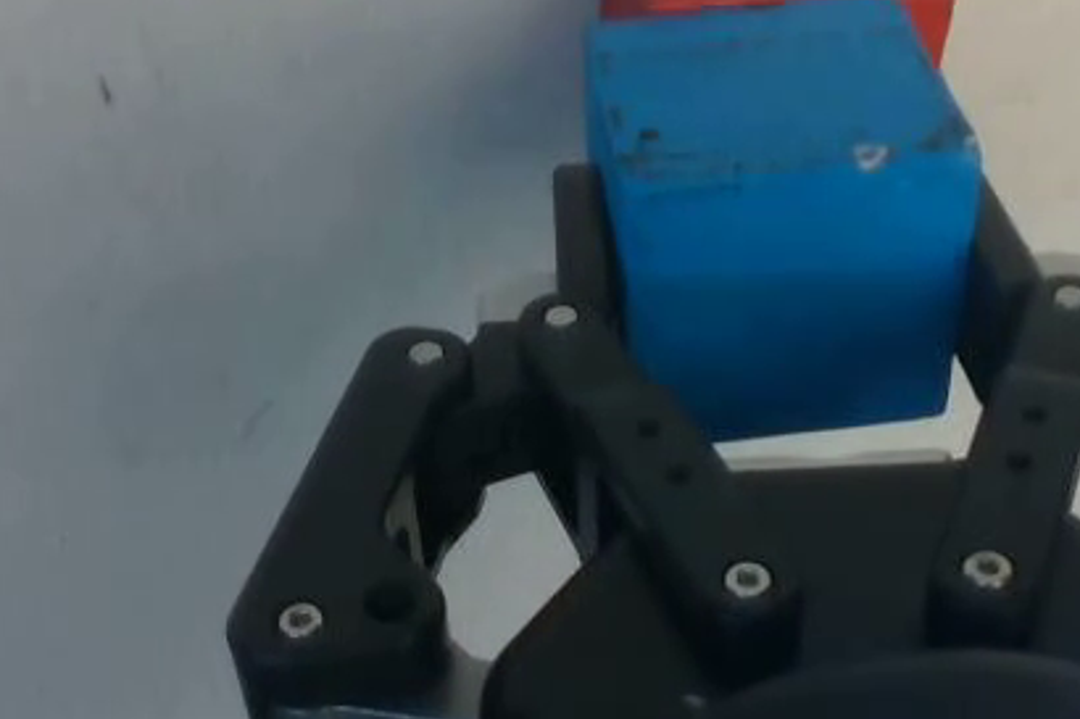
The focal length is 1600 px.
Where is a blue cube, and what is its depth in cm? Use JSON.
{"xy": [781, 148], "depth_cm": 20.2}
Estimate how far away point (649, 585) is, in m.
0.15
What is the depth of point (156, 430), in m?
0.36
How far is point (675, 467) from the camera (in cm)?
15.5
